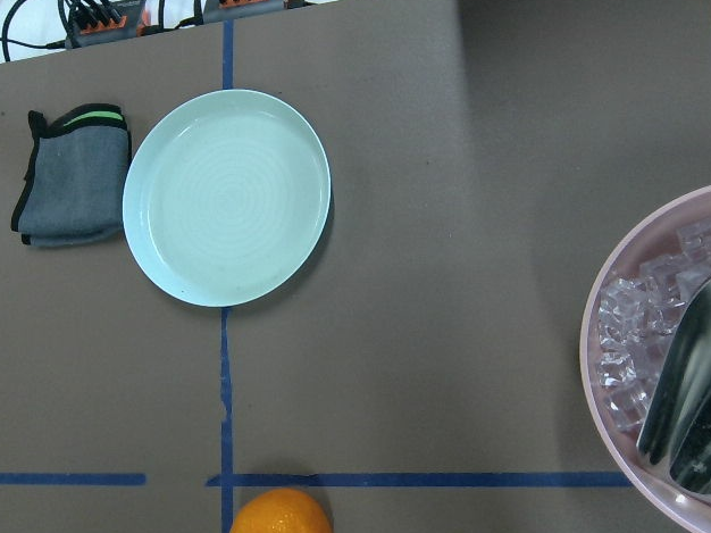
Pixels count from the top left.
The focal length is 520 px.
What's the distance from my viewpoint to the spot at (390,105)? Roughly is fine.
44 centimeters
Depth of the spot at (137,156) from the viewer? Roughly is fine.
46 centimeters
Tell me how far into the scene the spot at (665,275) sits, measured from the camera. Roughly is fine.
34 centimeters
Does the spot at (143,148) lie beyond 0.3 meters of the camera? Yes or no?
yes
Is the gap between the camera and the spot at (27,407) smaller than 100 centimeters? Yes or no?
yes
